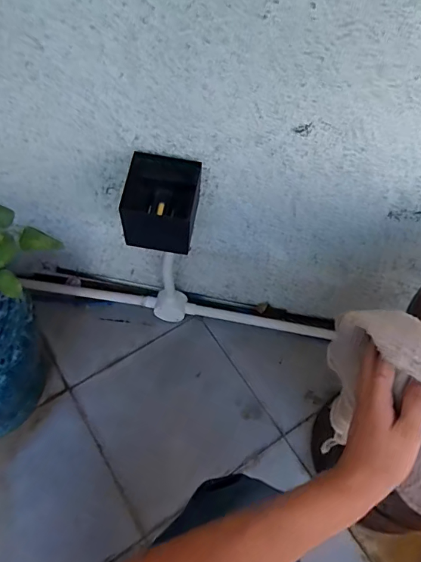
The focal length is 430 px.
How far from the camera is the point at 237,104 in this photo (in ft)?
1.755

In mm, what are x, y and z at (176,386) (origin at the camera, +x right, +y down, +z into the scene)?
(-66, 203, 830)

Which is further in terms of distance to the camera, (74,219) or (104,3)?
(74,219)

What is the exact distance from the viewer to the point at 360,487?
375 millimetres

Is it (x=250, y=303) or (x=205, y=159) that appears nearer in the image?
(x=205, y=159)

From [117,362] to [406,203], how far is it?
59.4cm

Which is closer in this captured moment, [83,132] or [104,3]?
[104,3]

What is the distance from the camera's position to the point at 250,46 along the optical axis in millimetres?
469

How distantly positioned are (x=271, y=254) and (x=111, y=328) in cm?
36.4

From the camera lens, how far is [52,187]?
0.698m

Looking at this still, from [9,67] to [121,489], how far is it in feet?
2.194

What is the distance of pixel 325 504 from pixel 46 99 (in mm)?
564

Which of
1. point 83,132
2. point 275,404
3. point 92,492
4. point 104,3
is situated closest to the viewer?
point 104,3

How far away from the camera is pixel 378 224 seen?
2.237 feet

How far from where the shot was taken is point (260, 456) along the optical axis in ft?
2.594

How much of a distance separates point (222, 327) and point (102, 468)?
1.131 feet

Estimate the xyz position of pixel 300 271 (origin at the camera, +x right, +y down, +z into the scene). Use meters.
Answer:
(0.171, -0.017, 0.811)

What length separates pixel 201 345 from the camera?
86.8cm

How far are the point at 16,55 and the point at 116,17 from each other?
0.140 m

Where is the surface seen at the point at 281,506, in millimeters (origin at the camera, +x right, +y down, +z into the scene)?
(62, 197, 375)

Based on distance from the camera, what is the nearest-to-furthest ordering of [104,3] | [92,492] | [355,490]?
[355,490] → [104,3] → [92,492]

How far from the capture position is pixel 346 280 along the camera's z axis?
0.810m

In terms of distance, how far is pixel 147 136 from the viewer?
0.592 m
